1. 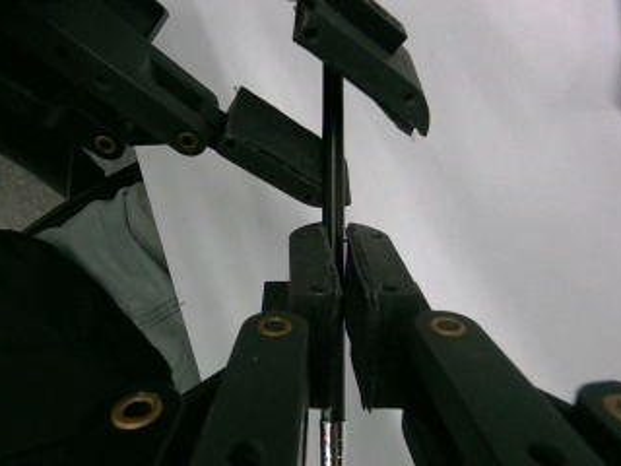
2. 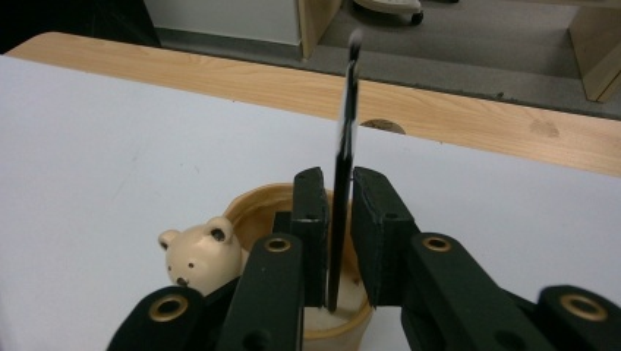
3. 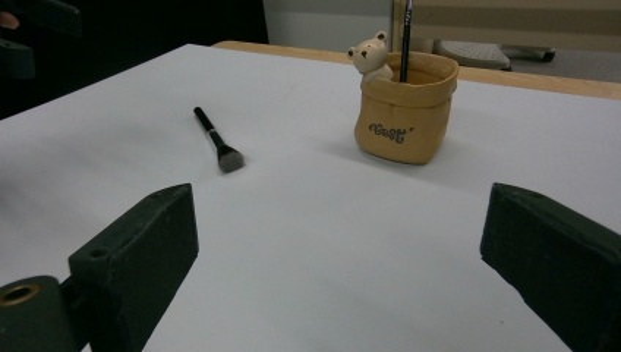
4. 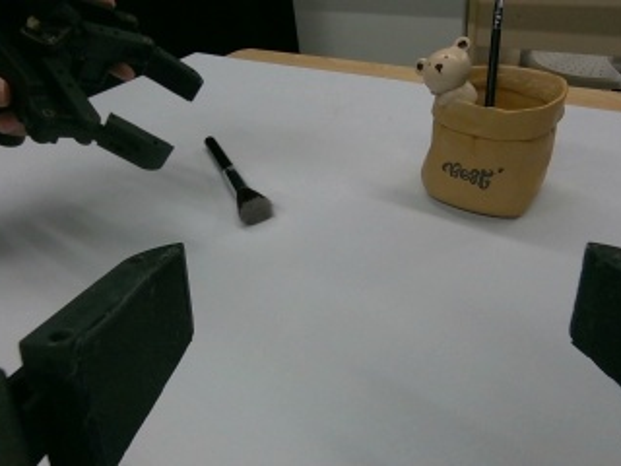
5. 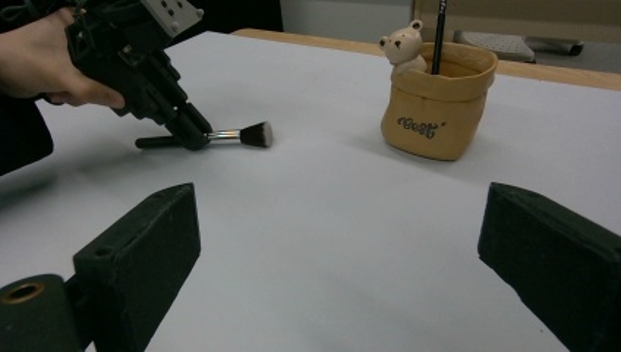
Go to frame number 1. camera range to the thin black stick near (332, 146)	9.5 cm
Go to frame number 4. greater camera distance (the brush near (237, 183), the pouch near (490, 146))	The brush
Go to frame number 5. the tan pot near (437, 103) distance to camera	24.0 cm
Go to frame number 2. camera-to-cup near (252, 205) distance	14.8 cm
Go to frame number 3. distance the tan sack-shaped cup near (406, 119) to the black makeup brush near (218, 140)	19.0 cm
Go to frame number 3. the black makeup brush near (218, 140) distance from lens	33.4 cm
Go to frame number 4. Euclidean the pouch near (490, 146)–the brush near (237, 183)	18.8 cm
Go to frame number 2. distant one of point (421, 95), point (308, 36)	Point (308, 36)
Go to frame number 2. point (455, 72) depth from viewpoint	135.4 cm
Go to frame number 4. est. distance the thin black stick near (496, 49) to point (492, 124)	7.0 cm
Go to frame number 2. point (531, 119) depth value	30.9 cm
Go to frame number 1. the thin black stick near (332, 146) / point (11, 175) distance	116.5 cm
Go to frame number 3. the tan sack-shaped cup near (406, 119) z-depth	25.6 cm
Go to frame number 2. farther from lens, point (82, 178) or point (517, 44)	Point (517, 44)
